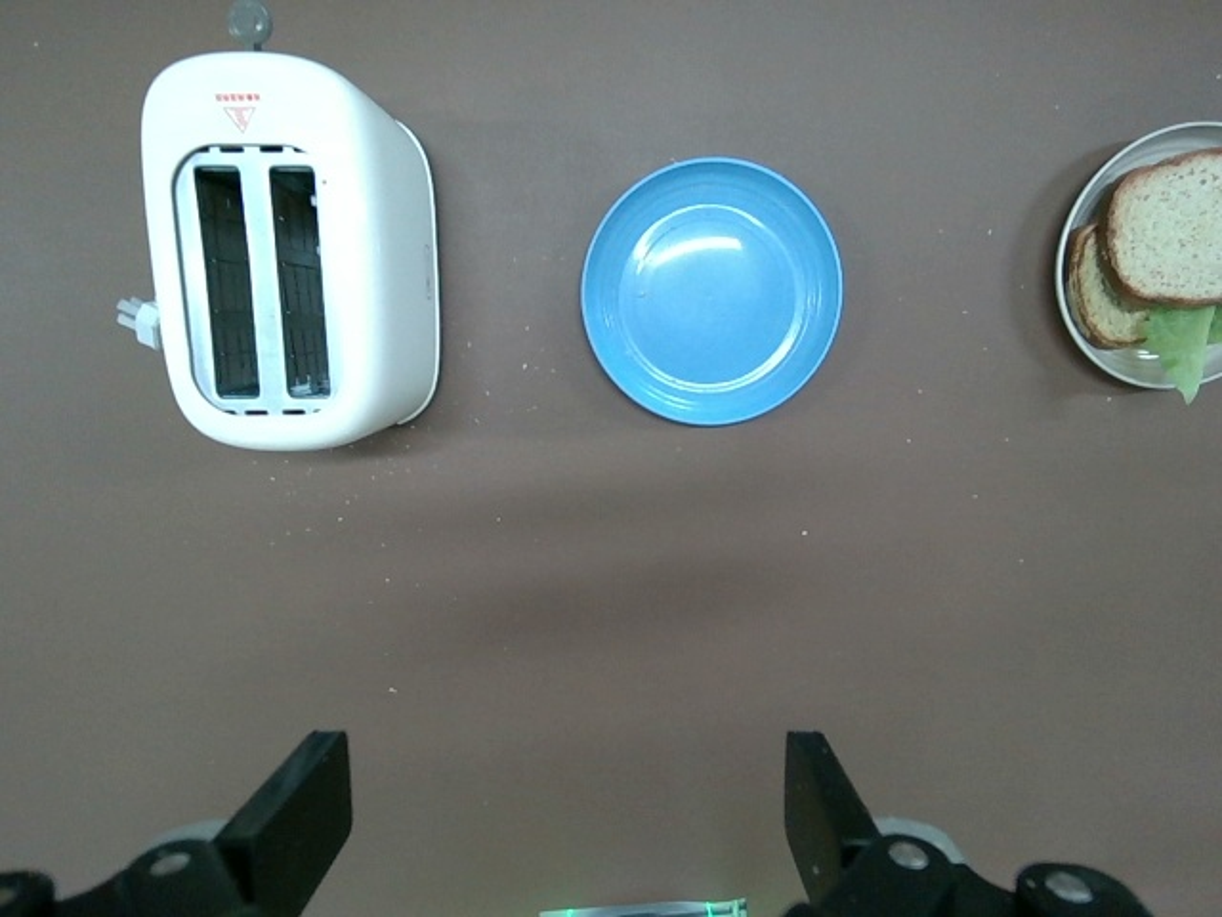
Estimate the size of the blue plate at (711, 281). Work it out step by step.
Physical span: about 19.8 cm
Edge pixels: (712, 159), (712, 425)
Apparent span = 425 - 159 = 266 px
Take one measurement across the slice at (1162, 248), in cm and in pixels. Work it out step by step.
Physical span: about 10.0 cm
Edge pixels: (1162, 163), (1162, 302)
Apparent span = 302 - 163 = 139 px
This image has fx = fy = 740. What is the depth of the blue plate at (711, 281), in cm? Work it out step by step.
Depth = focal length * physical span / apparent span = 740 * 19.8 / 266 = 55.1 cm
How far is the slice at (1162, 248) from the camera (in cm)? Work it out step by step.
Depth = focal length * physical span / apparent span = 740 * 10.0 / 139 = 53.2 cm
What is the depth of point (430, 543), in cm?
61.9
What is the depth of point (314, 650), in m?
0.64
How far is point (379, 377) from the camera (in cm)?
43.8
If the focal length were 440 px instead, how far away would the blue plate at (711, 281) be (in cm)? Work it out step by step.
Depth = focal length * physical span / apparent span = 440 * 19.8 / 266 = 32.8 cm
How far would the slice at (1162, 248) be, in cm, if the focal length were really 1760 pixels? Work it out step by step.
Depth = focal length * physical span / apparent span = 1760 * 10.0 / 139 = 126.6 cm
